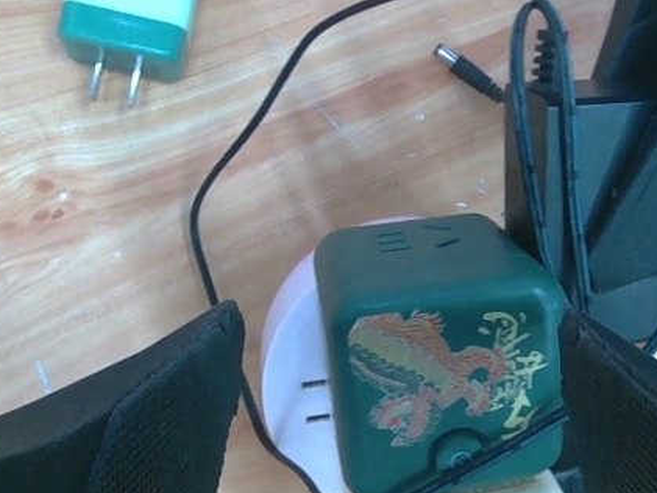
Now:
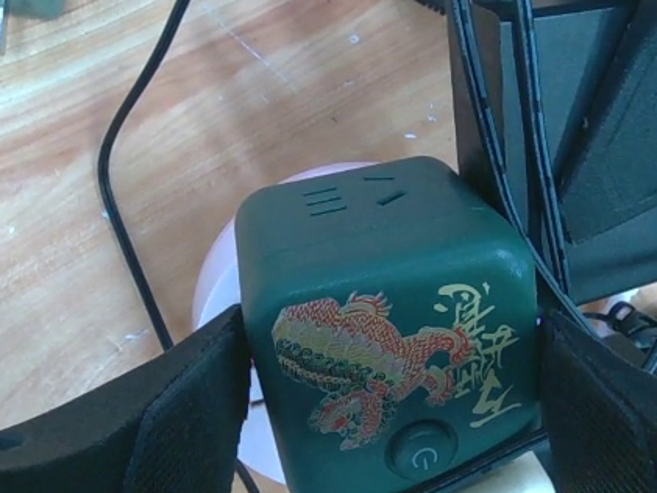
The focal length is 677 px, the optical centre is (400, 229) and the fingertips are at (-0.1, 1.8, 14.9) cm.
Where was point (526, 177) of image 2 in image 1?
[562, 232]
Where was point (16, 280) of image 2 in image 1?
[116, 297]
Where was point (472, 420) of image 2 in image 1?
[503, 432]
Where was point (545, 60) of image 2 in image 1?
[583, 139]
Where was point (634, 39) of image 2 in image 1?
[656, 128]
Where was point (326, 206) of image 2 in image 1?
[393, 245]
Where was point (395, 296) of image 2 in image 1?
[448, 316]
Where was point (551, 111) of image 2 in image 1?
[586, 181]
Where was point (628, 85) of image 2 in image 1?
[650, 164]
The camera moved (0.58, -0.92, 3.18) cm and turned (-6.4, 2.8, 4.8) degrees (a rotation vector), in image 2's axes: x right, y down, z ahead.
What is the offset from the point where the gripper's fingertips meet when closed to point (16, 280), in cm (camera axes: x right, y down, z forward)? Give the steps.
In image 1: (116, 297)
Lens distortion: small
Without the rotation = (116, 297) rotated by (6.4, -2.8, -4.8) degrees = (82, 247)
Disparity in x = 82 - 16 = 66 px
Pixels from centre = 82 - 400 = -318 px
Depth = (focal length * move right - pixels from centre * move ahead) / disparity = (677 * 0.58 - (-318) * 3.18) / 66 = (392.66 - (-1011.24)) / 66 = 1403.9 / 66 = 21.3 cm
Right of the camera ≈ -12.3 cm
Down from the camera ≈ 1.6 cm
From the fingertips = (right, down, depth) - fingertips = (-12.3, 1.6, 21.3) - (-0.1, 1.8, 14.9) = (-12.2, -0.2, 6.4) cm
Between the fingers? no
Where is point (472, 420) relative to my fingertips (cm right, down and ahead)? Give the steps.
In image 1: (503, 432)
Lens distortion: small
Without the rotation = (503, 432) rotated by (6.4, -2.8, -4.8) degrees = (480, 343)
Disparity in y = 343 - 420 = -77 px
Pixels from centre = 343 - 229 = 114 px
Depth = (focal length * move down - pixels from centre * move ahead) / disparity = (677 * (-0.92) - 114 * 3.18) / (-77) = (-622.84 - 362.52) / (-77) = -985.36 / (-77) = 12.8 cm
Right of the camera = (x - centre x) * depth / focal length = (472 - 400) * 12.8 / 677 = 1.4 cm
Down from the camera = (y - centre y) * depth / focal length = (420 - 229) * 12.8 / 677 = 3.6 cm
From the fingertips = (right, down, depth) - fingertips = (1.4, 3.6, 12.8) - (-0.1, 1.8, 14.9) = (1.5, 1.8, -2.1) cm
Between the fingers? maybe
